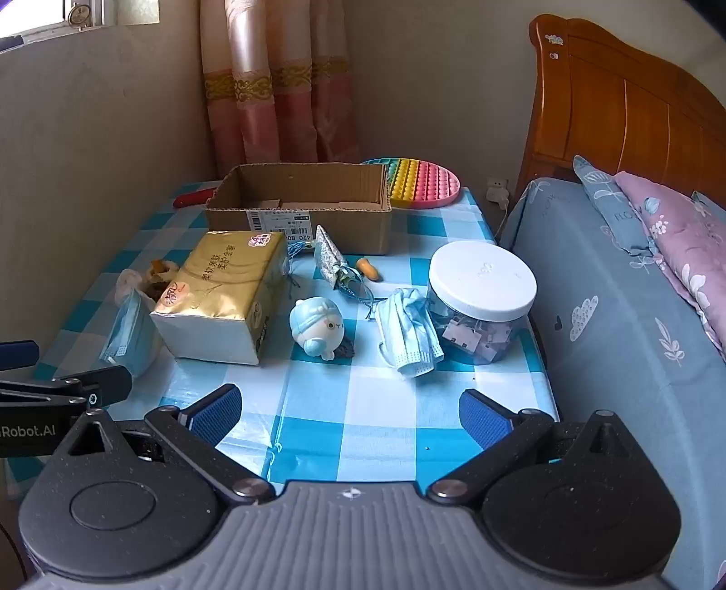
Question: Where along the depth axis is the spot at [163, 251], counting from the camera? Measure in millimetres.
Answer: 432 millimetres

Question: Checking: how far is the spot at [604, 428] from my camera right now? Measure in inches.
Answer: 2.7 inches

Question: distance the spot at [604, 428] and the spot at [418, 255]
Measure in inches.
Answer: 14.3 inches

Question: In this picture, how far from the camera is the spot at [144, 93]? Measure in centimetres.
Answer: 40.7 centimetres

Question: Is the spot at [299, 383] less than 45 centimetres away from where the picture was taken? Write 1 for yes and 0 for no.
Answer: 1

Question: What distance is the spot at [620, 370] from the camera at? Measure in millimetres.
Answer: 504 millimetres

